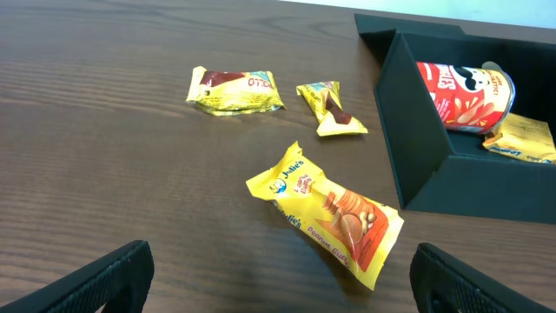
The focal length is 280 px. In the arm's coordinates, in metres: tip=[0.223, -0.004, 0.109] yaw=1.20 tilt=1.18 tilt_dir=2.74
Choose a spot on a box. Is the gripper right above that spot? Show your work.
Box: pixel (456, 178)
Spot straight below the gripper: below the image
Gap right in the image ≈ 0.139 m
Gap up in the image ≈ 0.089 m
Image right, in the arm's axes = (cos(yaw), sin(yaw)) = (cos(1.20), sin(1.20)) = (0.362, 0.932)
Image up, in the arm's axes = (-sin(yaw), cos(yaw)) = (-0.932, 0.362)
Move = gap right · image right + gap up · image up = 0.139 · (0.362, 0.932) + 0.089 · (-0.932, 0.362) = (-0.033, 0.162) m
Goal = tip + move = (0.223, -0.004) + (-0.033, 0.162) = (0.190, 0.158) m
Distance to move = √((-0.033)² + 0.162²) = 0.165 m
Lined up (within 0.02 m)? 0.165 ≥ 0.02, so no
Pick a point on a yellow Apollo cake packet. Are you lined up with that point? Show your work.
Yellow Apollo cake packet: pixel (227, 92)
Spot straight below the gripper: below the image
Gap right in the image ≈ -0.048 m
Gap up in the image ≈ 0.211 m
Image right, in the arm's axes = (cos(yaw), sin(yaw)) = (cos(1.20), sin(1.20)) = (0.362, 0.932)
Image up, in the arm's axes = (-sin(yaw), cos(yaw)) = (-0.932, 0.362)
Move = gap right · image right + gap up · image up = -0.048 · (0.362, 0.932) + 0.211 · (-0.932, 0.362) = (-0.214, 0.032) m
Goal = tip + move = (0.223, -0.004) + (-0.214, 0.032) = (0.009, 0.028) m
Distance to move = √((-0.214)² + 0.032²) = 0.216 m
Lined up (within 0.02 m)? 0.216 ≥ 0.02, so no
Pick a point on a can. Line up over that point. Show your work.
Can: pixel (472, 91)
Spot straight below the gripper: below the image
Gap right in the image ≈ 0.191 m
Gap up in the image ≈ 0.189 m
Image right, in the arm's axes = (cos(yaw), sin(yaw)) = (cos(1.20), sin(1.20)) = (0.362, 0.932)
Image up, in the arm's axes = (-sin(yaw), cos(yaw)) = (-0.932, 0.362)
Move = gap right · image right + gap up · image up = 0.191 · (0.362, 0.932) + 0.189 · (-0.932, 0.362) = (-0.107, 0.246) m
Goal = tip + move = (0.223, -0.004) + (-0.107, 0.246) = (0.116, 0.242) m
Distance to move = √((-0.107)² + 0.246²) = 0.268 m
Already lined up (within 0.02 m)? 0.268 ≥ 0.02, so no
